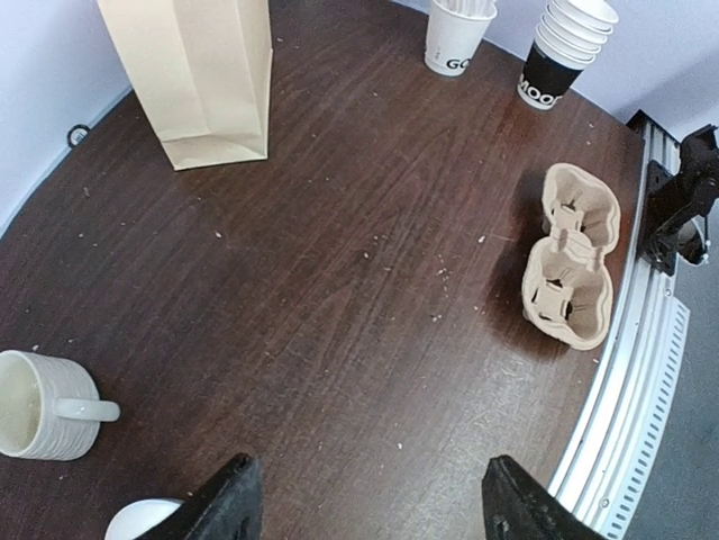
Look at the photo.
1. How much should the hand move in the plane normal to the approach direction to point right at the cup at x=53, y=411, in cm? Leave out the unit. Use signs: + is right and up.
-25.7, -9.9
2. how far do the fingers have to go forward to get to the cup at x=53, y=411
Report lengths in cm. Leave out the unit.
9.1
